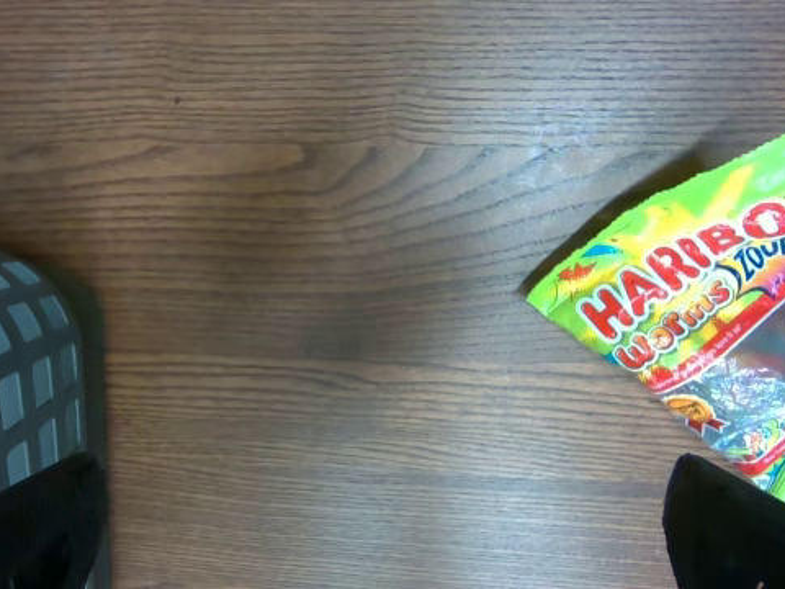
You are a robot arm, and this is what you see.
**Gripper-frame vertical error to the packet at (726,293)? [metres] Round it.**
Down 0.04 metres.

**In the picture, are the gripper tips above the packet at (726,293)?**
No.

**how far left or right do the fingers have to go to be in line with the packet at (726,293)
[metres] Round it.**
Right 0.17 metres.

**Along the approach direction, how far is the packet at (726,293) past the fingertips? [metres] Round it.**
~0.17 metres.

